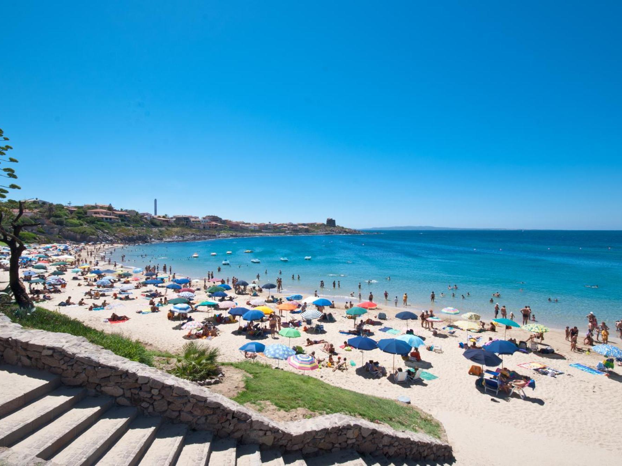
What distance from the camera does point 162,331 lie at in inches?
689

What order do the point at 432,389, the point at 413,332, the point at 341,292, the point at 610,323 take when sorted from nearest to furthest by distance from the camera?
the point at 432,389, the point at 413,332, the point at 610,323, the point at 341,292

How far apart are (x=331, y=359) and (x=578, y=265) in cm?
6411

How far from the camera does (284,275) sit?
4450cm

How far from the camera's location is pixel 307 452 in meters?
6.04

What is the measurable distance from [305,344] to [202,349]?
9.49 metres

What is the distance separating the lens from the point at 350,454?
20.8 ft

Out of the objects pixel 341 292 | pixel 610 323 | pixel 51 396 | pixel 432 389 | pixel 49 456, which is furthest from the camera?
pixel 341 292

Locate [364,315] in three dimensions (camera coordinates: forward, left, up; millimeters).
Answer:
(24192, -4109, -6442)

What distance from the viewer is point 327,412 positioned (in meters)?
7.09

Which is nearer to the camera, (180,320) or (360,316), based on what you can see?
(180,320)

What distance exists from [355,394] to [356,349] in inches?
257

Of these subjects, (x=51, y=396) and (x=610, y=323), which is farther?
(x=610, y=323)

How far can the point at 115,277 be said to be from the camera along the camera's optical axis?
110ft

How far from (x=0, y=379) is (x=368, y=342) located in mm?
11368

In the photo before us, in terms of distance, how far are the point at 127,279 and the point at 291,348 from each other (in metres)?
26.4

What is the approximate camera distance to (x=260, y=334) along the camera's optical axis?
17.5 metres

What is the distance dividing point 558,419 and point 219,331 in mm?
15171

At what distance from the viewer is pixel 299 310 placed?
2390 centimetres

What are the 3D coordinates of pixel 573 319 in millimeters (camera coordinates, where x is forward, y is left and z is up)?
(24387, -20238, -6765)

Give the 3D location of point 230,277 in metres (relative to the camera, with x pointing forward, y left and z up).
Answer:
(41.39, 10.71, -6.03)

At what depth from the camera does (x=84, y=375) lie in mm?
5388

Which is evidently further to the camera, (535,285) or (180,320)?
(535,285)
